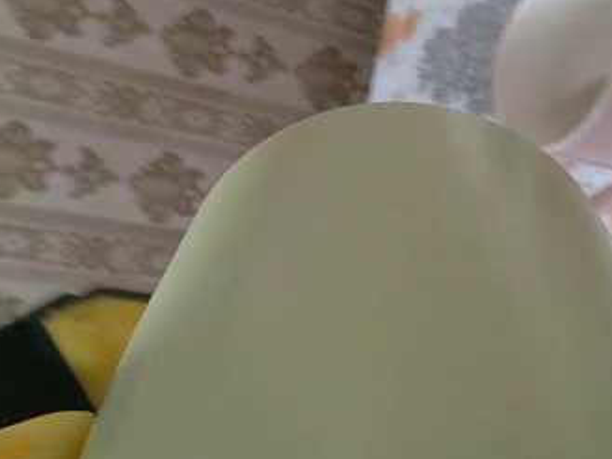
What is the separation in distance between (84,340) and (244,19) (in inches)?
20.99

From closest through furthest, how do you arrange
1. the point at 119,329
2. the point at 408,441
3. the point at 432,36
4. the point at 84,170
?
the point at 408,441
the point at 119,329
the point at 432,36
the point at 84,170

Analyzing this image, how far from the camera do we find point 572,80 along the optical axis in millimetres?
311

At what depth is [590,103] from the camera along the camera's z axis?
305mm

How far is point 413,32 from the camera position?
627 mm

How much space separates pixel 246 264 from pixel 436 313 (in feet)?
0.080

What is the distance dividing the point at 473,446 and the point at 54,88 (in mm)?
656

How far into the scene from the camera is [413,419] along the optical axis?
7.2 cm

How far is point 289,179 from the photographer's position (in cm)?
10.4

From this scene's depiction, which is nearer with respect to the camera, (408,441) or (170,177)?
(408,441)

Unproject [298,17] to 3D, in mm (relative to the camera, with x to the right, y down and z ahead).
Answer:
(-7, -216, 731)

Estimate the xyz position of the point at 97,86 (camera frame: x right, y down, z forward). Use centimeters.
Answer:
(-18.7, -13.1, 67.6)

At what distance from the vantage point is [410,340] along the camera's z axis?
7.8 centimetres

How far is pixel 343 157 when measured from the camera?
106 mm

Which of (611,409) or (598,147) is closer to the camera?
(611,409)

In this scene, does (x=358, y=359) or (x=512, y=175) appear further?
(x=512, y=175)

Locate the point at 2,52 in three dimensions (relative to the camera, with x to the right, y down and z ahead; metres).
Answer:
(-0.259, -0.153, 0.646)

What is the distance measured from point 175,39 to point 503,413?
0.668 meters

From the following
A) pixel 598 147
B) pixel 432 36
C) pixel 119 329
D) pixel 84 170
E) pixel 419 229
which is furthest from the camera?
pixel 84 170

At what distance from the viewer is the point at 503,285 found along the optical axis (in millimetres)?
84

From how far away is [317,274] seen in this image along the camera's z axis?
0.285 ft

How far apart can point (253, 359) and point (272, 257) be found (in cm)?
1.5
